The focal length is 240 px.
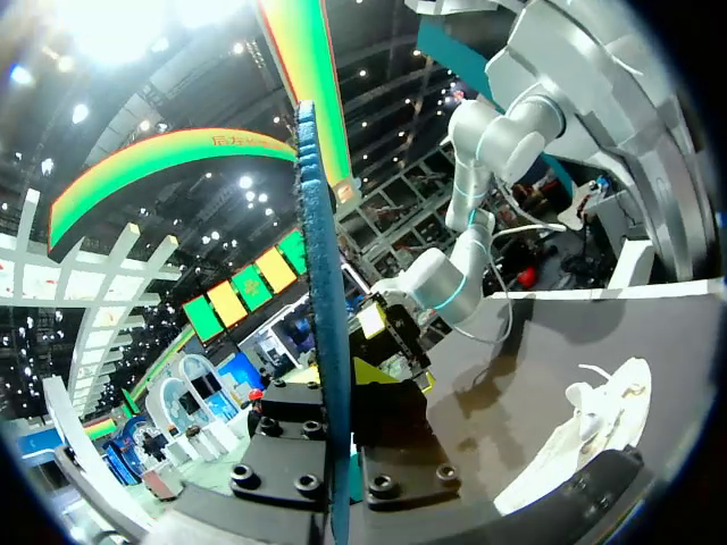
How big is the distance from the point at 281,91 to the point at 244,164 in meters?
1.844

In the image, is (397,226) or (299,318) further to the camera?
(299,318)

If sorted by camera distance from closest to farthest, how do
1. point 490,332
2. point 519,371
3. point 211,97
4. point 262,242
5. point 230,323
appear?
point 519,371, point 490,332, point 211,97, point 230,323, point 262,242

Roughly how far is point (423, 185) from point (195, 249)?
6211mm

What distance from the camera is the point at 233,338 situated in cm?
657.9

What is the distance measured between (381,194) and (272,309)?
225.49 inches

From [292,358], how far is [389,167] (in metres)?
6.771

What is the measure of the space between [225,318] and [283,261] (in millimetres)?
2583

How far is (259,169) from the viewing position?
5.071 metres

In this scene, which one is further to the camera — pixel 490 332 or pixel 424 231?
pixel 424 231

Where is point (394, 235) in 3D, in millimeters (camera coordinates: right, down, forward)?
(409, -348, 2371)

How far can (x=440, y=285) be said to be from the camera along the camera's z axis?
0.430 m

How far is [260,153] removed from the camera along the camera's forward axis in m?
4.378

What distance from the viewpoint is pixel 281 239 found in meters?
7.602

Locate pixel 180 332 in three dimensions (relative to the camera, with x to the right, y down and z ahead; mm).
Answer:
(-5879, 2096, 6393)

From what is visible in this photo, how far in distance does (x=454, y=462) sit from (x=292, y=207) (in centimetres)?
735.8

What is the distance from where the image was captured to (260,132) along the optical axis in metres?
4.537

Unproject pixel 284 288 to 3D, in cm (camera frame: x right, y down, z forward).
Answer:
(-207.5, 56.1, 700.6)

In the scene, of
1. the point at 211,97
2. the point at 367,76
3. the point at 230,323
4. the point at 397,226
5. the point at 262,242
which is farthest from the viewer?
the point at 262,242

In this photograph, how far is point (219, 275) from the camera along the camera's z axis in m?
7.144

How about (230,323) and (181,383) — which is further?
(230,323)

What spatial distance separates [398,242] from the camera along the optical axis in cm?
239.1

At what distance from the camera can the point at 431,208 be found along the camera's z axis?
2.339 m
